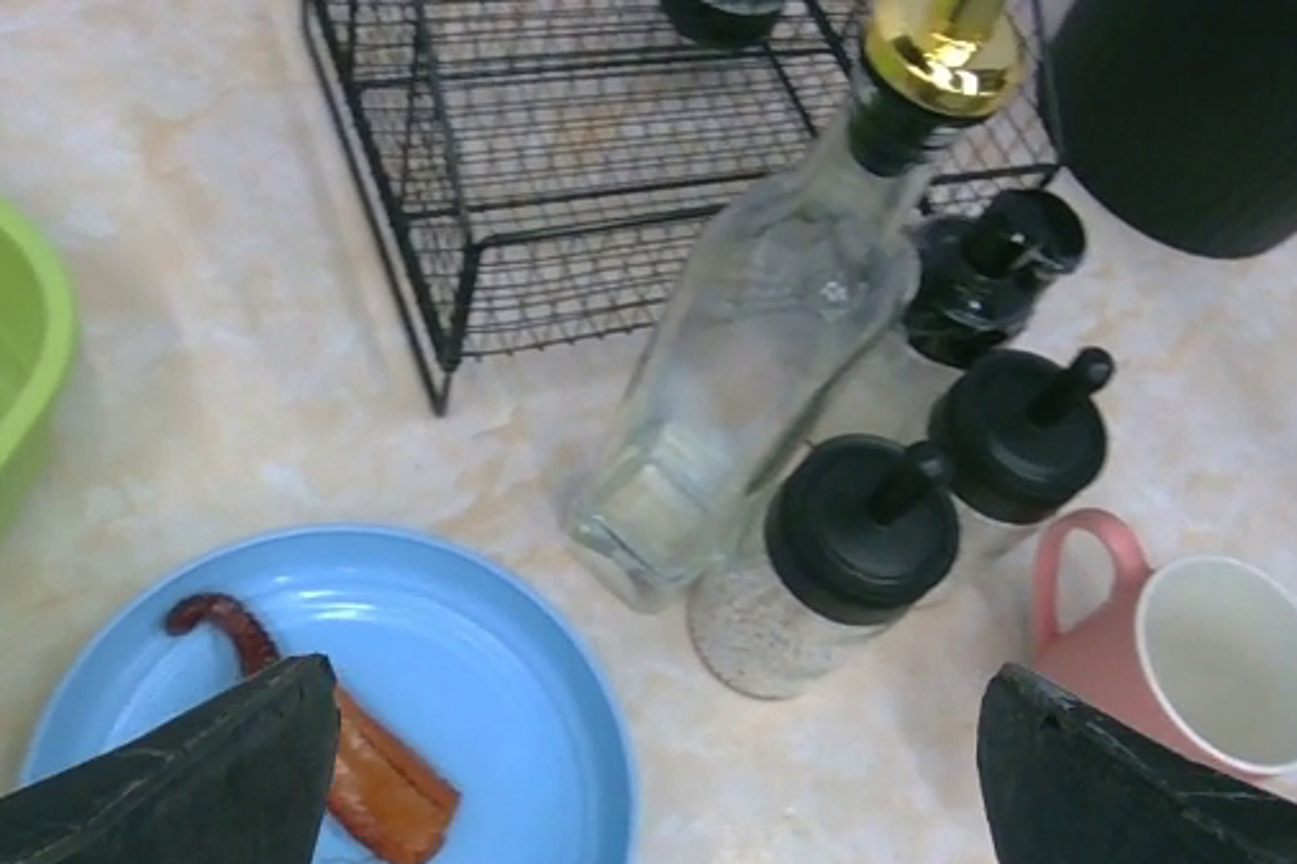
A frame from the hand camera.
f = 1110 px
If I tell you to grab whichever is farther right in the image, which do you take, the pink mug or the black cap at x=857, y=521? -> the pink mug
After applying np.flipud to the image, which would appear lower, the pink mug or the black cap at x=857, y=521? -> the black cap
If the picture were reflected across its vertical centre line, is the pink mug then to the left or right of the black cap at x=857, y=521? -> left
